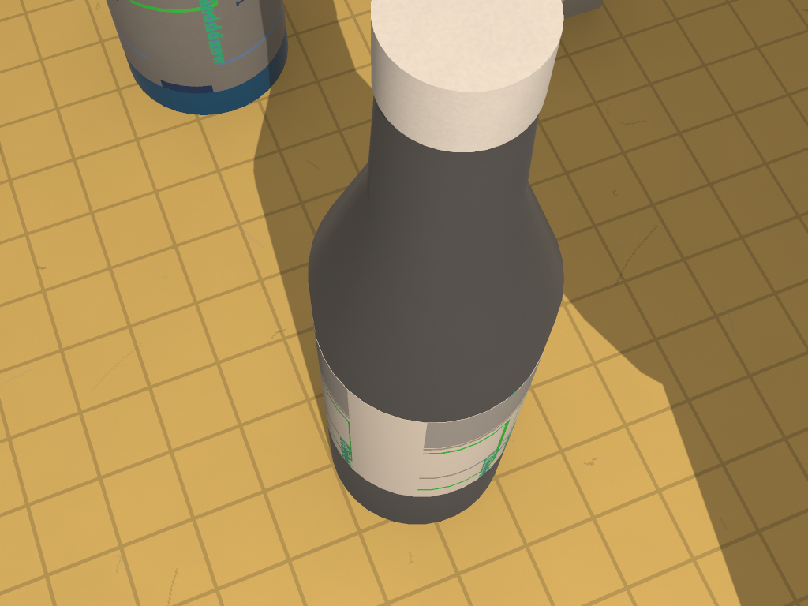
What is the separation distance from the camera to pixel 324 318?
0.243m

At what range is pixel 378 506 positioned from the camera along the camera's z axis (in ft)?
1.165

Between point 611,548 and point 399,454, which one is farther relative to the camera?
point 611,548

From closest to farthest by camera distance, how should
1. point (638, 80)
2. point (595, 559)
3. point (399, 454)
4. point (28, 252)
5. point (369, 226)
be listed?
point (369, 226), point (399, 454), point (595, 559), point (28, 252), point (638, 80)

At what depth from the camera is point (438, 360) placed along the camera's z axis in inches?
9.14

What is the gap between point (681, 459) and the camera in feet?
1.239

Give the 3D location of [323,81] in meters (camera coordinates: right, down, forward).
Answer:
(-0.033, -0.090, 0.438)

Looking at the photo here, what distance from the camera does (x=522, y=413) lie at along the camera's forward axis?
38.3cm

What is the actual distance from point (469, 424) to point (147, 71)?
22.0 centimetres

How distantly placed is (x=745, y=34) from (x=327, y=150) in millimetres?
184

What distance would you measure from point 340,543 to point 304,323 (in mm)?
82

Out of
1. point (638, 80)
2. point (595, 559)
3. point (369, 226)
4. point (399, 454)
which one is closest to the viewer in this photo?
point (369, 226)

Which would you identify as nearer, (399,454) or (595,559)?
(399,454)

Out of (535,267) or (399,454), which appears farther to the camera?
(399,454)

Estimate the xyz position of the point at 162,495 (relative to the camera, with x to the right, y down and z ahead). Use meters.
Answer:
(-0.083, 0.066, 0.368)

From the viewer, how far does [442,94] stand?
16.2 centimetres

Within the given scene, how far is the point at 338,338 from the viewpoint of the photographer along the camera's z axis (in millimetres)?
242

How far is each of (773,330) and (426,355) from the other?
0.699 ft

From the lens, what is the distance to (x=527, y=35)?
0.542 feet

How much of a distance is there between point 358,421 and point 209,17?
17.2cm

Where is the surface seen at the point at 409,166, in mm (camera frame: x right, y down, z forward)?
(1, -24, 186)

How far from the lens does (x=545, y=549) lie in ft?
1.193

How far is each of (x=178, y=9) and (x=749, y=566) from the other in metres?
0.272
